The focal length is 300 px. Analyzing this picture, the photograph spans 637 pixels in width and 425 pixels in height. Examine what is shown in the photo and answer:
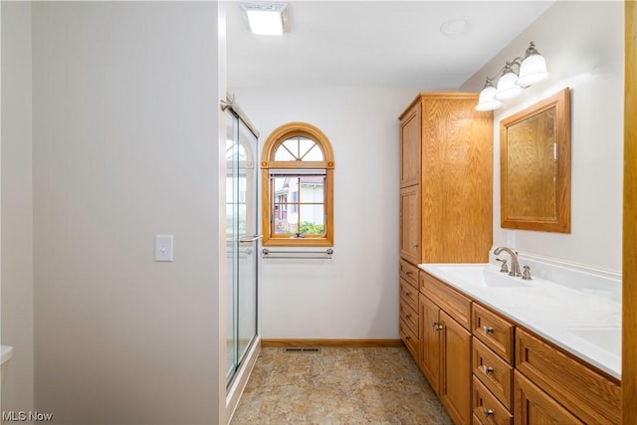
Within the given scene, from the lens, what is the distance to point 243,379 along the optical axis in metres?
2.22

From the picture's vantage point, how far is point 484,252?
2.31 m

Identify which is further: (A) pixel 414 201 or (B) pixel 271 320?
(B) pixel 271 320

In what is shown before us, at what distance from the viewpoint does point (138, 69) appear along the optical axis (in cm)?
137

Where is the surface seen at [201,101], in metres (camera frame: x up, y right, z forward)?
(0.52, -0.54, 1.38)

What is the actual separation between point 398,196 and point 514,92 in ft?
4.22

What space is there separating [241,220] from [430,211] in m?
1.48

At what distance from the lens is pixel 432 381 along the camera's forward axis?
205 cm

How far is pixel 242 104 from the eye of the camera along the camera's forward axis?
2939 mm

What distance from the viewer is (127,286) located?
1392mm

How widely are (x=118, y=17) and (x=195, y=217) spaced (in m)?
0.99

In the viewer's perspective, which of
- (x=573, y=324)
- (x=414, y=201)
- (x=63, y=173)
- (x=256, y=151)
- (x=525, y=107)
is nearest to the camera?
(x=573, y=324)

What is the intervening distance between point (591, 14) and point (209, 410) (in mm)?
2710

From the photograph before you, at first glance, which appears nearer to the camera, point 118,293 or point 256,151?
point 118,293

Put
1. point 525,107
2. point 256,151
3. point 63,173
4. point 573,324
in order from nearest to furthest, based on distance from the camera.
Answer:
point 573,324
point 63,173
point 525,107
point 256,151

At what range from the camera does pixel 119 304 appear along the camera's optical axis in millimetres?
1391

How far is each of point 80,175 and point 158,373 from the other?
994mm

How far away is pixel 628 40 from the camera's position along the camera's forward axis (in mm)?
583

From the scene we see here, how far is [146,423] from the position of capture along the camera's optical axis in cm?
139

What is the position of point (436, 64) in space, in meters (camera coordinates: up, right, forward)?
(1.23, 0.98, 2.46)

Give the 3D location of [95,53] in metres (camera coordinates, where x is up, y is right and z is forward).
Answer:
(0.74, -1.03, 1.37)

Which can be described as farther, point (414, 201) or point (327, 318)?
point (327, 318)

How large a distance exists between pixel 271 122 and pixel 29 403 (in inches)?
98.7
